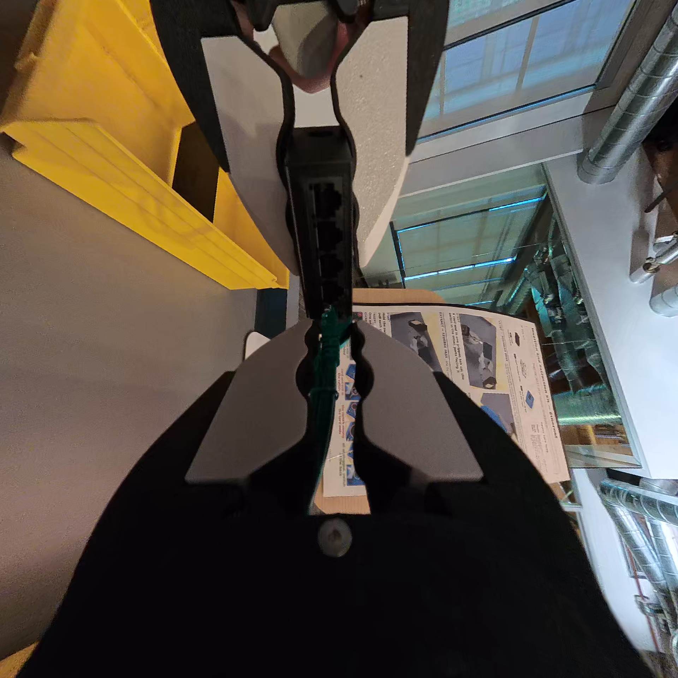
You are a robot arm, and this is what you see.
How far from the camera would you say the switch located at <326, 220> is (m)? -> I'd say 0.110 m.
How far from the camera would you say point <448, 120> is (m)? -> I'd say 2.891 m.
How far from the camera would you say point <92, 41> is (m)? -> I'd say 0.294 m.
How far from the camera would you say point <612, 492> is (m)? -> I'd say 2.517 m.
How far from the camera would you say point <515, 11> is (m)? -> I'd say 2.134 m.
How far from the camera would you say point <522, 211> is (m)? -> I'd say 4.098 m.
